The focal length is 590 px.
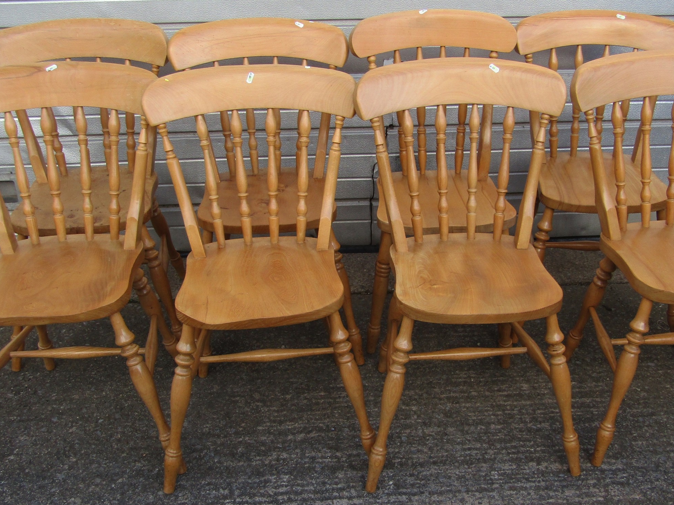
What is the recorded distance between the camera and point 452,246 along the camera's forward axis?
6.30 feet

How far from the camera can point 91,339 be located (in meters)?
2.59

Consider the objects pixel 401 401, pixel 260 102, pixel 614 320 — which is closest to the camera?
pixel 260 102

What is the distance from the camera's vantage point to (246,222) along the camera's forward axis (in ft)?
6.37

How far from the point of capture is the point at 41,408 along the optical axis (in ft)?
7.22

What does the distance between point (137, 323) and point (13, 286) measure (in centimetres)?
88

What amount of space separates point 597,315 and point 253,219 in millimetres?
1322

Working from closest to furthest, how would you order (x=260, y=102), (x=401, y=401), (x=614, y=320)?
(x=260, y=102), (x=401, y=401), (x=614, y=320)

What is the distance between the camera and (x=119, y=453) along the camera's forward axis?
1989 mm

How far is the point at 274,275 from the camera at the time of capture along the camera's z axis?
180 centimetres

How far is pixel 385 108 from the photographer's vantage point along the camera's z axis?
5.65 ft

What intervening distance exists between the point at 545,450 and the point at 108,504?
1.38m

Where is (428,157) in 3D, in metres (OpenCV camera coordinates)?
(0.45, -0.47, 2.91)

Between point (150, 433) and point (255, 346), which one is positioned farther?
point (255, 346)

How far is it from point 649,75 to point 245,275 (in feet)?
4.62

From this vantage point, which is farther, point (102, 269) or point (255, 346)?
point (255, 346)

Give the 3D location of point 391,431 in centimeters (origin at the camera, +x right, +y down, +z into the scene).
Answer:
(19, 61, 201)

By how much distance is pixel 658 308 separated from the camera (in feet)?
8.54

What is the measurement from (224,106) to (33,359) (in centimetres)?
143

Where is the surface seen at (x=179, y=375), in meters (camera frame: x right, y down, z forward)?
(-0.45, 0.36, 1.73)

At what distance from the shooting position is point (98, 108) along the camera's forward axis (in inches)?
111

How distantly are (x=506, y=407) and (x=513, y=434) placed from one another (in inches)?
5.2

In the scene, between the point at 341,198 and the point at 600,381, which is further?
the point at 341,198
